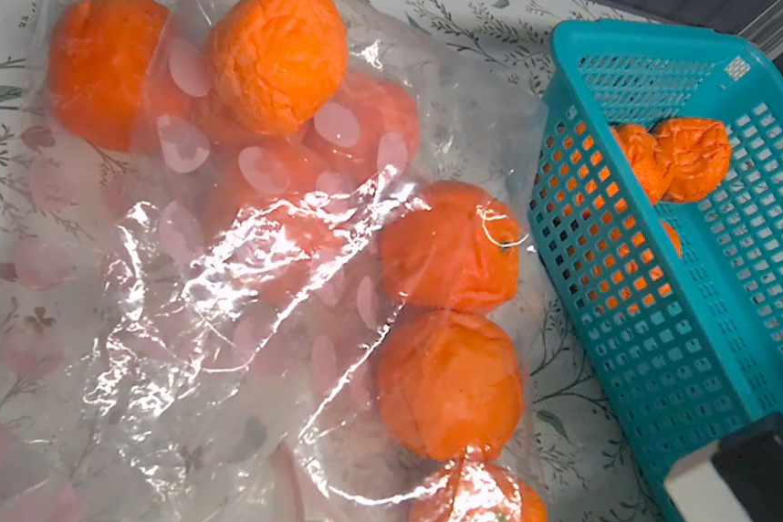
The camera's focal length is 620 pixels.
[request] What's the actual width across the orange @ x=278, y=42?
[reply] about 6.3 centimeters
